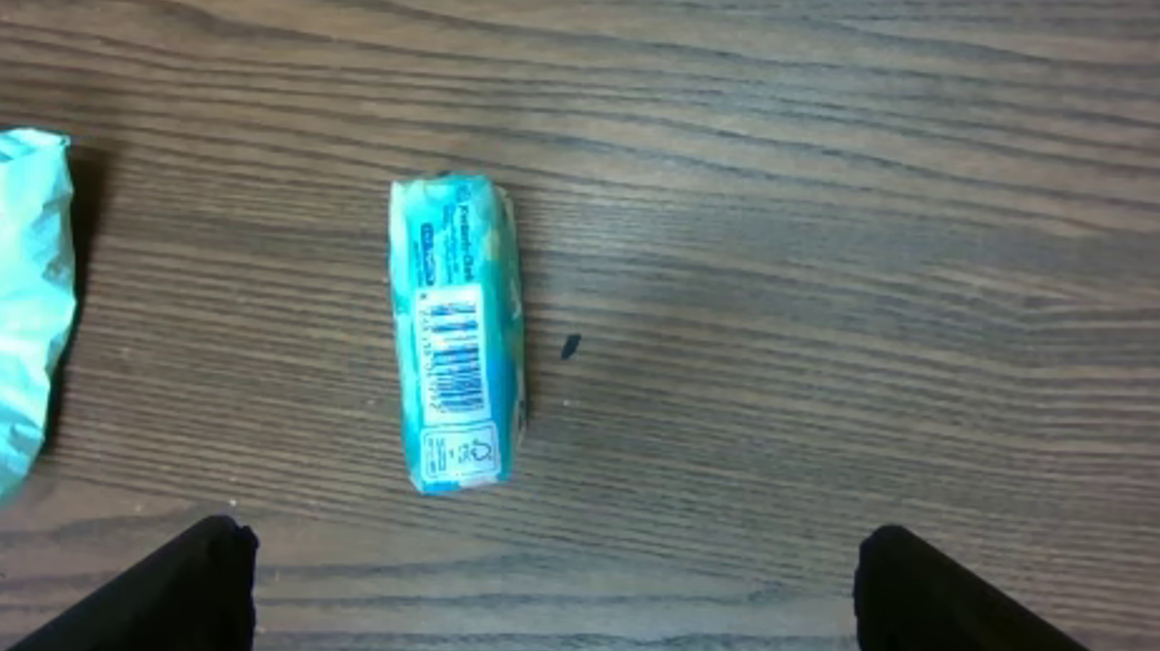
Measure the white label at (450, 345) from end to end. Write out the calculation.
Actual size: about 3.1 cm
Edges: (447, 288), (456, 420)
Apparent size = sqrt((456 - 447)^2 + (420 - 288)^2) = 132 px
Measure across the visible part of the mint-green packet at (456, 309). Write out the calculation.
Actual size: about 7.3 cm
Edges: (447, 176), (470, 483)
Apparent size = sqrt((470 - 447)^2 + (483 - 176)^2) = 308 px
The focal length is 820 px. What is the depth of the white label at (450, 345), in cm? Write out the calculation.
Depth = focal length * actual size / apparent size = 820 * 3.1 / 132 = 19.3 cm
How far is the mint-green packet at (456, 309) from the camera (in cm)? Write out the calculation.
Depth = focal length * actual size / apparent size = 820 * 7.3 / 308 = 19.4 cm
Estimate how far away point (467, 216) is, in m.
0.192
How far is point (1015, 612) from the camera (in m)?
0.071
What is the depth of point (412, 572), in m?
0.247
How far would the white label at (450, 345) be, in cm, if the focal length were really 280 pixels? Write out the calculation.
Depth = focal length * actual size / apparent size = 280 * 3.1 / 132 = 6.6 cm
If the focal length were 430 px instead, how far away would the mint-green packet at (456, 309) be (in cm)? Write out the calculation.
Depth = focal length * actual size / apparent size = 430 * 7.3 / 308 = 10.2 cm
